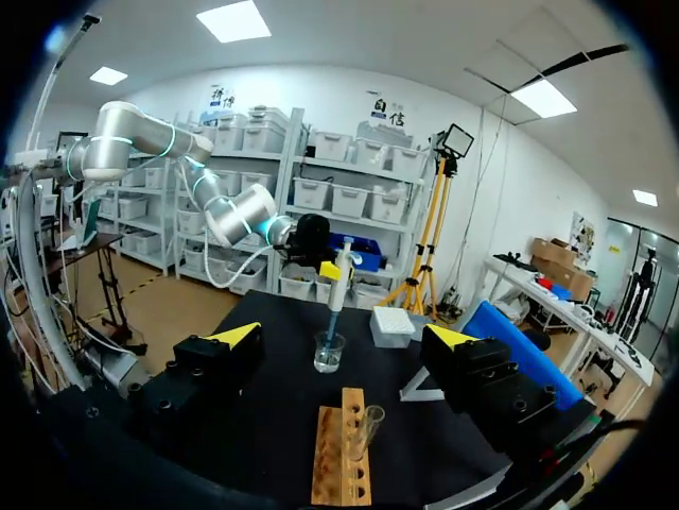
Say the depth of the point at (466, 85). Round it.
167 cm
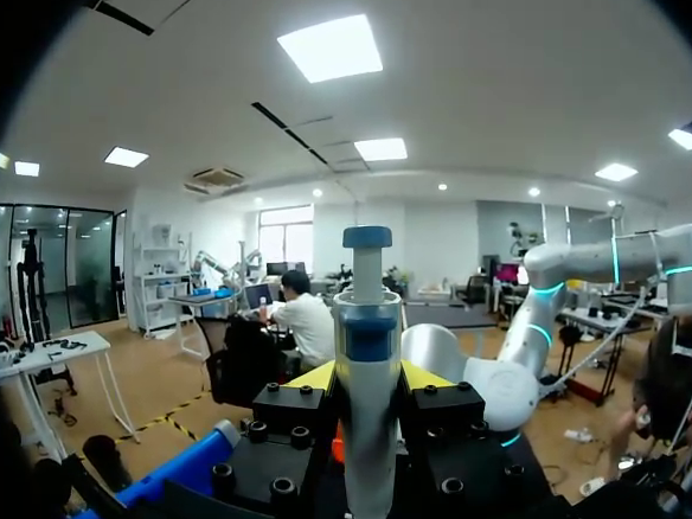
Say the depth of the point at (357, 194). Round it.
499 cm
